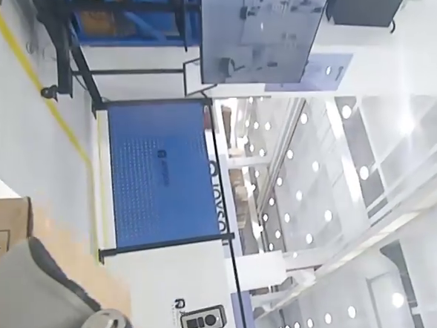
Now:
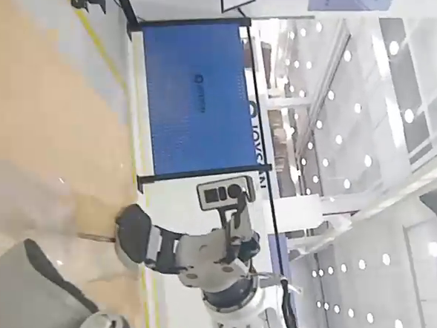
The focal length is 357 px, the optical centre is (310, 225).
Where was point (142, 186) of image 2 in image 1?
[103, 259]
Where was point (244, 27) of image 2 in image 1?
[206, 105]
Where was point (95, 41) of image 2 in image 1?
[62, 125]
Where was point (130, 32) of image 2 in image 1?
[95, 111]
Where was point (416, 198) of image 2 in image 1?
[376, 250]
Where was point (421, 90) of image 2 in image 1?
[374, 149]
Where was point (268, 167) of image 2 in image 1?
[230, 234]
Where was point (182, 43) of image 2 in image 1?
[146, 120]
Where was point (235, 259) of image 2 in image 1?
out of view
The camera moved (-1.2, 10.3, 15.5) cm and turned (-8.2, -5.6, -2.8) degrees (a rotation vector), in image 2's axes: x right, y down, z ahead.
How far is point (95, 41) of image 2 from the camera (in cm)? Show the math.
Match in image 1: (62, 125)
Lens distortion: too large to triangulate
Estimated depth ≈ 241.8 cm
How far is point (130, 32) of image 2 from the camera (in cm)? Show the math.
Match in image 1: (95, 111)
Lens distortion: too large to triangulate
Estimated depth ≈ 327.9 cm
